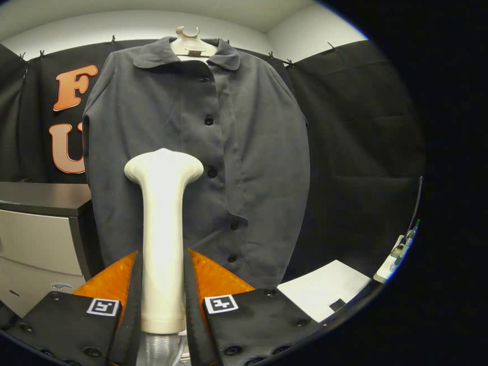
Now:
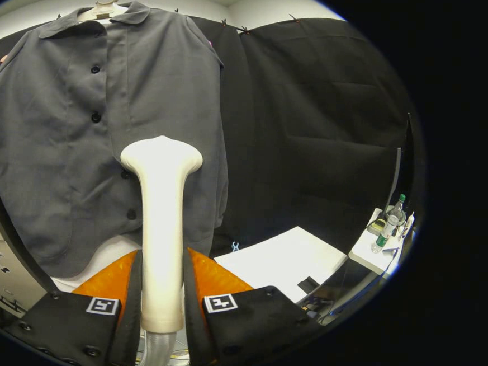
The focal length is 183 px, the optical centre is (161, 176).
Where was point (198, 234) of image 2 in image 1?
[278, 270]
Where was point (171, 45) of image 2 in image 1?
[265, 99]
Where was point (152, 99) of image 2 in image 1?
[258, 157]
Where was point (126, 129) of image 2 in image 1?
[237, 185]
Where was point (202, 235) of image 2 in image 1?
[280, 271]
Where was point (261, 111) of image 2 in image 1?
[311, 150]
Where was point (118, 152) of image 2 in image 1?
[230, 206]
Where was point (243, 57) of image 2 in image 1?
[293, 94]
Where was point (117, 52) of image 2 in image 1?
[224, 103]
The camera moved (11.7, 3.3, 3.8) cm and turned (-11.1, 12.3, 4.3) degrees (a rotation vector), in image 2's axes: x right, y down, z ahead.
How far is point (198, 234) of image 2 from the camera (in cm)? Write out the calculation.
Match in image 1: (278, 270)
Lens distortion: too large to triangulate
Estimated depth ~ 31.2 cm
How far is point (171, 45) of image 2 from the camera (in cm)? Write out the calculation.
Match in image 1: (265, 99)
Lens distortion: too large to triangulate
Estimated depth ~ 26.3 cm
